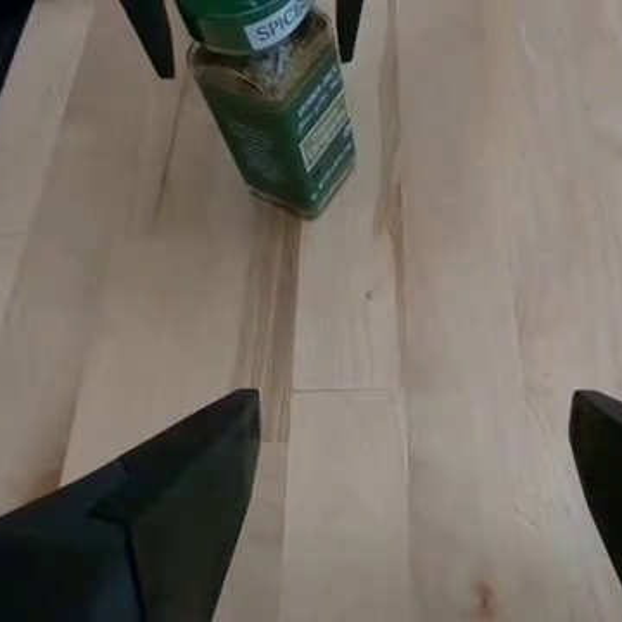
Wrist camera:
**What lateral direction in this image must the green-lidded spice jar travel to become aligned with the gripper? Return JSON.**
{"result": "right"}

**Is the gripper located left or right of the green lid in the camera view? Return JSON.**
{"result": "right"}

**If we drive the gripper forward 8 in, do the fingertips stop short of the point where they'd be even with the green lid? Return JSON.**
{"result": false}

